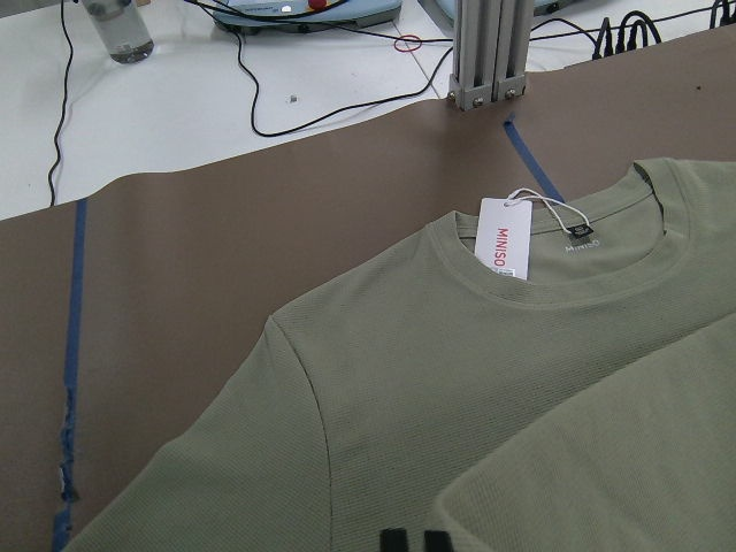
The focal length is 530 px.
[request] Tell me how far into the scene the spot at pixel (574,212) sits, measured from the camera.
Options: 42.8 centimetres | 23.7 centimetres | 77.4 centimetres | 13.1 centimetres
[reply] 42.8 centimetres
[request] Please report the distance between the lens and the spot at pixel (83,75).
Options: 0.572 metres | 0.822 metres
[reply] 0.822 metres
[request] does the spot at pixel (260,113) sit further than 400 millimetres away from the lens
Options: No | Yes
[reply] Yes
